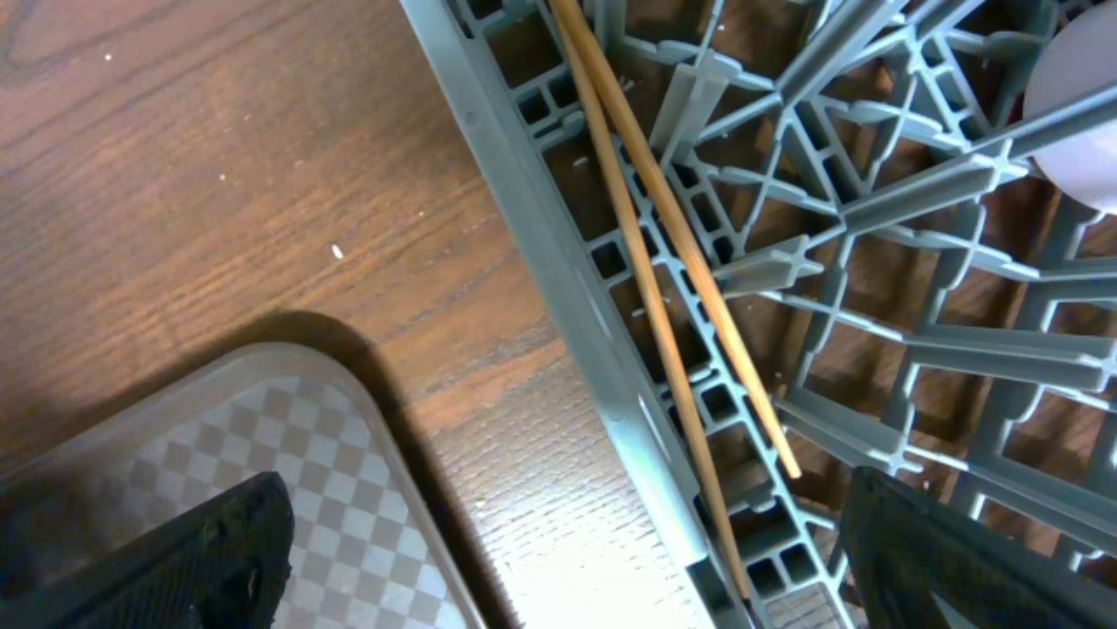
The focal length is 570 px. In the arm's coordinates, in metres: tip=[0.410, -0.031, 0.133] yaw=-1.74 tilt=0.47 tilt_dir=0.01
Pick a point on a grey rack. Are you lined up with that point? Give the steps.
Grey rack: at (1037, 373)
Going straight down, the gripper lands at: (585, 408)
Gap right in the picture ≈ 0.122 m
Gap up in the picture ≈ 0.022 m
Picture right, in the arm's axes = (cos(yaw), sin(yaw)) = (cos(-1.74), sin(-1.74)) = (-0.168, -0.986)
Picture up, in the arm's axes = (-sin(yaw), cos(yaw)) = (0.986, -0.168)
Move = gap right × picture right + gap up × picture up = 0.122 × (-0.168, -0.986) + 0.022 × (0.986, -0.168) = (0.001, -0.124) m
Goal = tip + move = (0.410, -0.031) + (0.001, -0.124) = (0.411, -0.155) m
Distance to move = √(0.001² + (-0.124)²) = 0.124 m
Lined up (within 0.02 m)? 0.124 ≥ 0.02, so no
